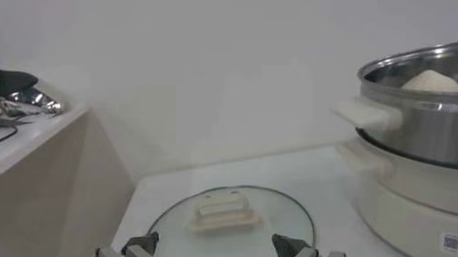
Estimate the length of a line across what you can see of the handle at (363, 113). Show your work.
Physical size ~ 7.7 cm
Opposite edges: (337, 105), (400, 125)
Apparent size = sqrt((400 - 337)**2 + (125 - 105)**2) = 66 px
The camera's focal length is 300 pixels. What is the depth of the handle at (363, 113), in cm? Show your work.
Depth = focal length * physical size / apparent size = 300 * 7.7 / 66 = 35.0 cm
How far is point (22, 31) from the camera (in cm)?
62.0
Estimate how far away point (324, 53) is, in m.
0.618
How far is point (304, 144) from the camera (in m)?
0.705
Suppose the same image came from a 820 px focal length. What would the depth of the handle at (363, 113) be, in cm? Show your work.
Depth = focal length * physical size / apparent size = 820 * 7.7 / 66 = 95.7 cm
